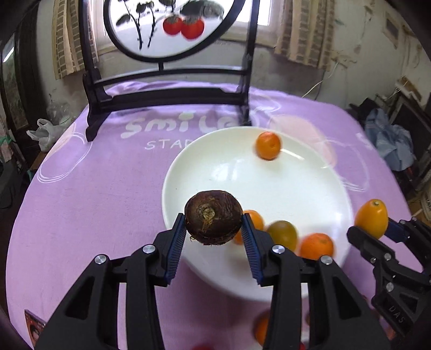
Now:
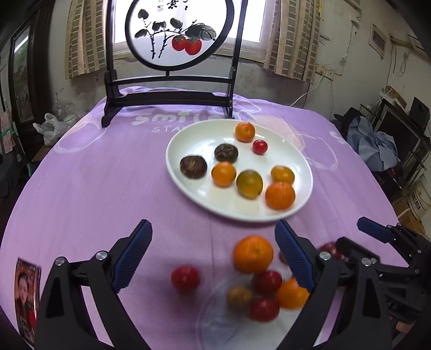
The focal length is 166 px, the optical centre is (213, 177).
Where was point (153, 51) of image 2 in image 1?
[140, 40]
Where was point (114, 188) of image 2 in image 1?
[103, 241]
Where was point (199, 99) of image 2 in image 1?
[205, 97]
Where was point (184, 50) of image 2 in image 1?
[180, 34]
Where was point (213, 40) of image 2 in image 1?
[220, 20]
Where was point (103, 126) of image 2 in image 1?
[88, 140]
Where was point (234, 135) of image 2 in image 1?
[254, 148]
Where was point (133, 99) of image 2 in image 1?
[122, 101]
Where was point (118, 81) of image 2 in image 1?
[102, 82]
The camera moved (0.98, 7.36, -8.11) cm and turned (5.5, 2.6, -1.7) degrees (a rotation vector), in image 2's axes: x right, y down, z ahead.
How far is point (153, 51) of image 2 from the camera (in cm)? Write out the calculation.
In image 1: (140, 40)
Lens distortion: too large to triangulate
Depth by eye ≈ 32.0 cm
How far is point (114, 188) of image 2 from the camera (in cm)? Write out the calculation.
In image 1: (103, 241)
Lens distortion: too large to triangulate
Depth by eye ≈ 23.1 cm
